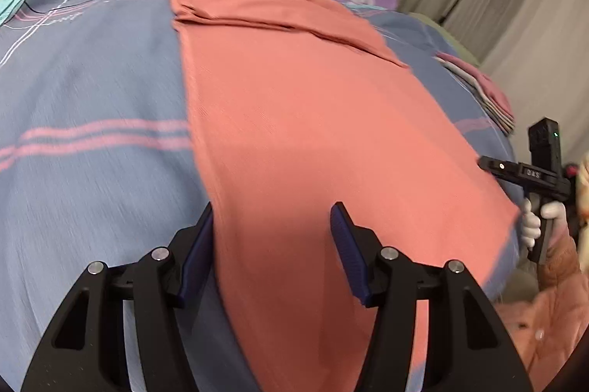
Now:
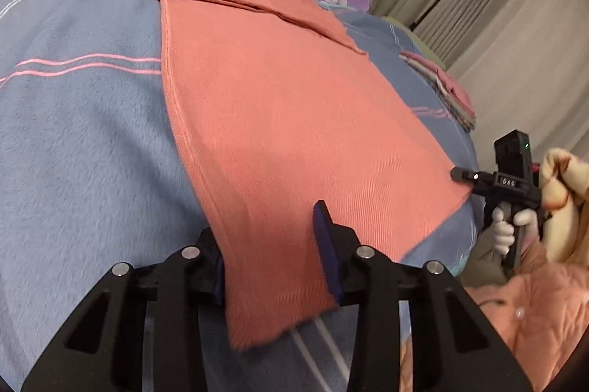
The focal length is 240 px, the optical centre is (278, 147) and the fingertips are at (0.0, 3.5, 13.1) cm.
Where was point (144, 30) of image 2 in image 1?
[164, 77]
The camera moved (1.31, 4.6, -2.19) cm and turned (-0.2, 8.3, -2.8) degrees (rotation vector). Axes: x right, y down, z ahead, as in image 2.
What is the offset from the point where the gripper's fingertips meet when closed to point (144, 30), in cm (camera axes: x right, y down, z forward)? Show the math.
Match in image 1: (164, 77)
Lens distortion: too large to triangulate
Estimated depth: about 16.9 cm
Right of the camera: about -11.9 cm
Down from the camera: about -10.4 cm
Offset = (right, down, depth) - fingertips = (-11.9, -10.4, 16.9) - (0.0, 3.5, 13.1) = (-11.9, -13.9, 3.8) cm
Between the fingers? no
